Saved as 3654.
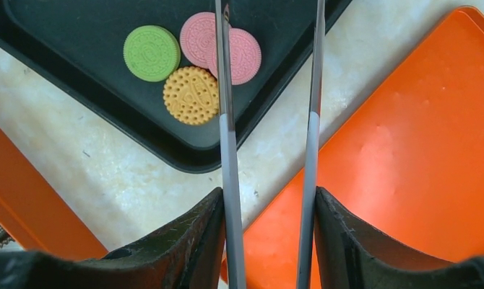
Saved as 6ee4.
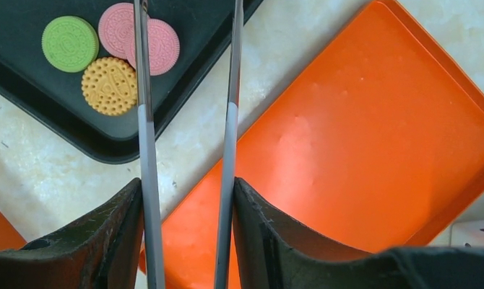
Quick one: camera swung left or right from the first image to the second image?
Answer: Right.
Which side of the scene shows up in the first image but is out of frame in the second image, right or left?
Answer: Left.
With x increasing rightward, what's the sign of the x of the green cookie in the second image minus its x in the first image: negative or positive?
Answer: Negative.
